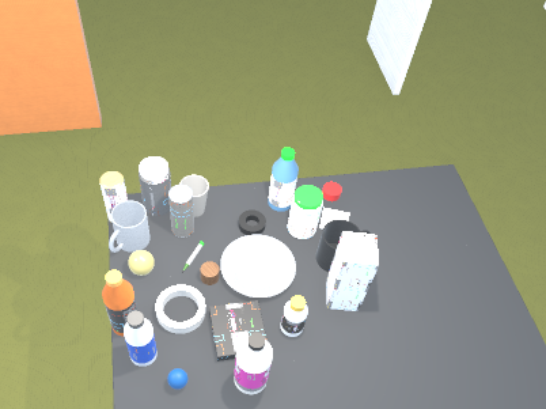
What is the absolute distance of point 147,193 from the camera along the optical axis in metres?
1.248

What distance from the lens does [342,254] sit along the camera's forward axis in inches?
42.09

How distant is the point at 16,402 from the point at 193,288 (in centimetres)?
93.2

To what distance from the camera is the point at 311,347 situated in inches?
44.63

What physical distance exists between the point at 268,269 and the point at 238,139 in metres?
1.352

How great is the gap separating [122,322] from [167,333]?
104mm

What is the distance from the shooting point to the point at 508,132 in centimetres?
269.1

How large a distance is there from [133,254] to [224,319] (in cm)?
24.4

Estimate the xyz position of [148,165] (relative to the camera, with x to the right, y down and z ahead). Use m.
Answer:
(-0.277, -0.088, 1.227)

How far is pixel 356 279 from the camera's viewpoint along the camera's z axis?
1100 millimetres

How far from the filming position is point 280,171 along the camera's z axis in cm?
126.1

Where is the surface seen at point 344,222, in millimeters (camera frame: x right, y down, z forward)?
(157, 40, 1242)

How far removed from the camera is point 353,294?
1.144 m

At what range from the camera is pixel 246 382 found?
1.012 m

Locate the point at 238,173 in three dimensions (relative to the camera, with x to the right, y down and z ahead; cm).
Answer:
(-14.9, -13.3, 238.1)

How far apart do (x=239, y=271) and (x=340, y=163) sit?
1332mm

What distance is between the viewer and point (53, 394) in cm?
169.5
